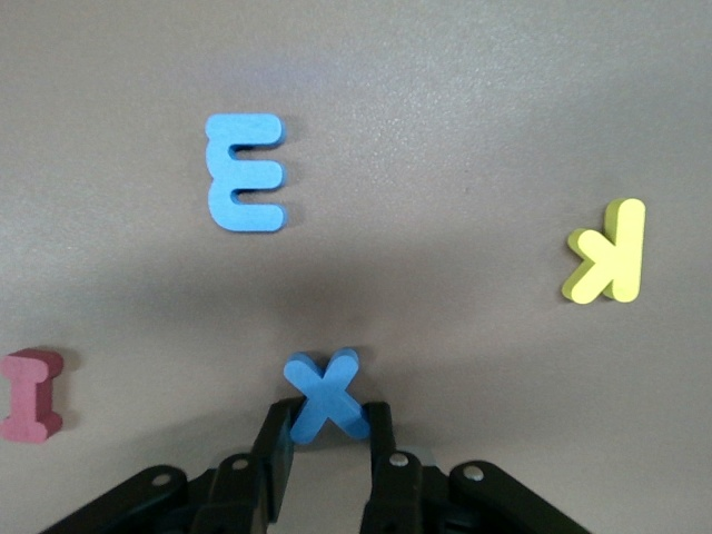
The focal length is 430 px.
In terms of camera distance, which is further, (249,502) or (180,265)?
(180,265)

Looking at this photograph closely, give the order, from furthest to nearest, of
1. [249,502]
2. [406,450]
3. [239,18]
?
[406,450]
[239,18]
[249,502]

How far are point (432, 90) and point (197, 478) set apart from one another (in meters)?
0.135

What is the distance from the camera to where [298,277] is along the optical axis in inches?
5.88

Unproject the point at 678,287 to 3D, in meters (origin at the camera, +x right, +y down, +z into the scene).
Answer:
(0.110, 0.006, 0.147)

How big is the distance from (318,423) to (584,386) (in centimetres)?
9.6

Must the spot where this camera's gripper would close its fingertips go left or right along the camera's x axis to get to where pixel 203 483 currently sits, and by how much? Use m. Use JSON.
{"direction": "left", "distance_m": 0.032}

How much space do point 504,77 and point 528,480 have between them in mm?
144

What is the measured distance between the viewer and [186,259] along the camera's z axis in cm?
14.9

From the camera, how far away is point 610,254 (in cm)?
13.8

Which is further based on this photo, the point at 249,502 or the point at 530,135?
the point at 530,135

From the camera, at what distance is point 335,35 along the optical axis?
0.135m

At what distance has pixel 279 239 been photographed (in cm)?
14.7

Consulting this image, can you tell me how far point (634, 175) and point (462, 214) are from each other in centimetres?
5.8

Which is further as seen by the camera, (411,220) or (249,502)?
(411,220)

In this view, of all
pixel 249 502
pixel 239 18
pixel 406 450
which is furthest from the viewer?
pixel 406 450

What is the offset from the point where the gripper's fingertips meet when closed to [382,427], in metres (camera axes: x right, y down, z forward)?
(0.018, -0.009, -0.026)

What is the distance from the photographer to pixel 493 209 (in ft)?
0.472

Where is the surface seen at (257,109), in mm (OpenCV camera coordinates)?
(-33, -52, 140)

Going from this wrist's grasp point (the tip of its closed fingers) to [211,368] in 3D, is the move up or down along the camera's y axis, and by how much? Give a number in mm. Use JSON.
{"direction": "up", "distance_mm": 23}

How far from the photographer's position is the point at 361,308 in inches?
5.94

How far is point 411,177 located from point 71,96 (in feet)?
0.375

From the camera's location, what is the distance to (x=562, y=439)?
15.8 cm

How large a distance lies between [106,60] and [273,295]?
0.093 metres

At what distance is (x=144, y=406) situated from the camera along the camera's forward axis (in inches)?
6.25

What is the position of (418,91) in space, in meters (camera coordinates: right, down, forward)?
(0.019, -0.057, 0.138)

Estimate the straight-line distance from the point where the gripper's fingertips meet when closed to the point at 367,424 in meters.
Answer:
0.021
